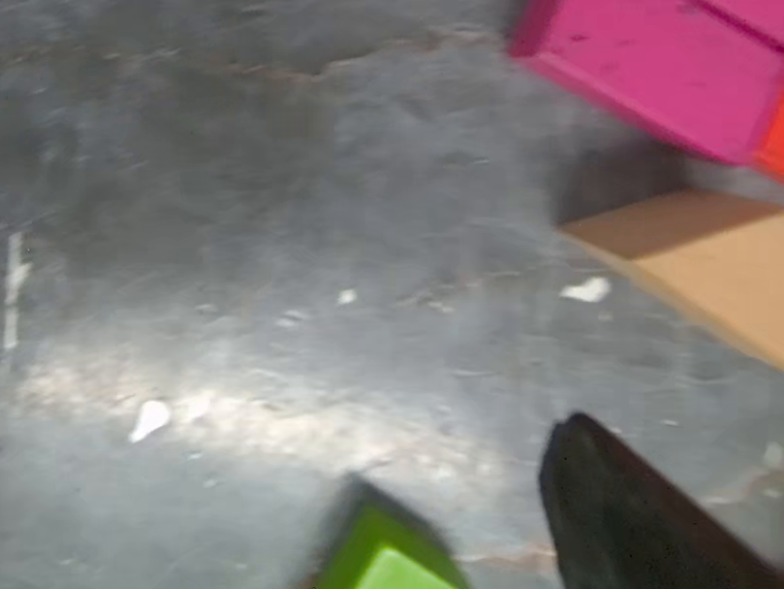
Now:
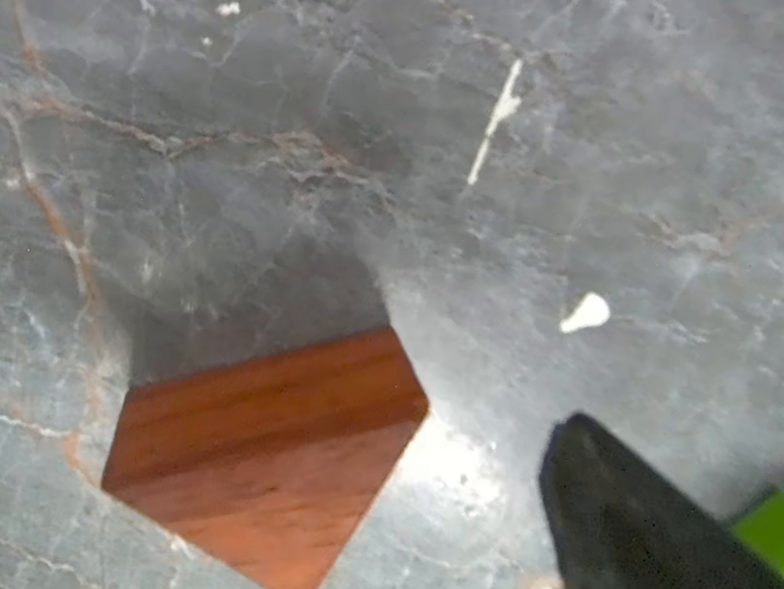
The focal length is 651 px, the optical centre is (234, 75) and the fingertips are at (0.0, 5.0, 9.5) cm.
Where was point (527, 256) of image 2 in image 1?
[80, 391]
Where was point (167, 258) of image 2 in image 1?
out of view
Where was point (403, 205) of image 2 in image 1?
out of view
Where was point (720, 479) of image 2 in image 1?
[316, 513]
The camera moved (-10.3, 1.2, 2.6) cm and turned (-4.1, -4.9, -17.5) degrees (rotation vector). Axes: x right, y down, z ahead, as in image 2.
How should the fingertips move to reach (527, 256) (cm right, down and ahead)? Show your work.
Match in image 1: (80, 391)
Lens distortion: small
Without the rotation = (80, 391) rotated by (4.1, 4.9, 17.5) degrees = (64, 281)
Disparity in x = 64 − 527 = -463 px
Pixels from centre = 64 − 234 = -170 px
Depth = (focal length × move right − pixels from centre × move ahead) / disparity = (651 × (-10.3) − (-170) × 2.6) / (-463) = (-6705.3 − (-442)) / (-463) = -6263.3 / (-463) = 13.5 cm
Right of the camera ≈ 6.1 cm
Down from the camera ≈ 3.5 cm
Offset = (right, down, depth) − fingertips = (6.1, 3.5, 13.5) − (0.0, 5.0, 9.5) = (6.1, -1.5, 4.0) cm
Between the fingers? no
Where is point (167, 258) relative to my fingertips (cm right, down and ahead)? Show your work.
Match in image 1: out of view, so can't triangulate
Depth ≈ 13.8 cm
Right of the camera ≈ -1.4 cm
Down from the camera ≈ 3.6 cm
Offset = (right, down, depth) − fingertips = (-1.4, 3.6, 13.8) − (0.0, 5.0, 9.5) = (-1.4, -1.4, 4.3) cm
Between the fingers? no
